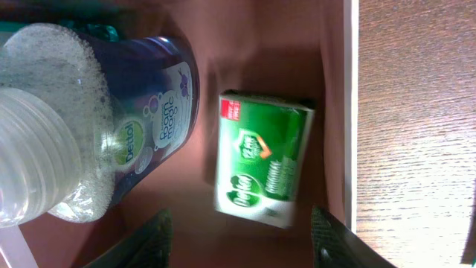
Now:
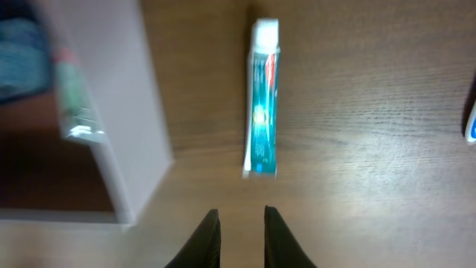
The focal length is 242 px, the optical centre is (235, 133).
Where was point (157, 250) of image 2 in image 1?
out of view
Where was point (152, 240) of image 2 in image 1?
out of view
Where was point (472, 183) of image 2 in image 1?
out of view
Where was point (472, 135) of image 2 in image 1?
out of view
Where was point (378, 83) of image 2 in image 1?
out of view
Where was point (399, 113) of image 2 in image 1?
out of view
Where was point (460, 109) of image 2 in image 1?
out of view
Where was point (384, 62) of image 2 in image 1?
out of view
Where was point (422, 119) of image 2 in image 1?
out of view
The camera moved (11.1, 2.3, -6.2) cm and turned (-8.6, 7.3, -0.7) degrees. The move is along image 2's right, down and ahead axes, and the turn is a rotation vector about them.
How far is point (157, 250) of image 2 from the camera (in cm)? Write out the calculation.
In image 1: out of view, so can't triangulate
Depth by eye: about 35.5 cm
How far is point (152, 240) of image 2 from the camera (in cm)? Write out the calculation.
In image 1: out of view, so can't triangulate
Depth by eye: about 34.7 cm
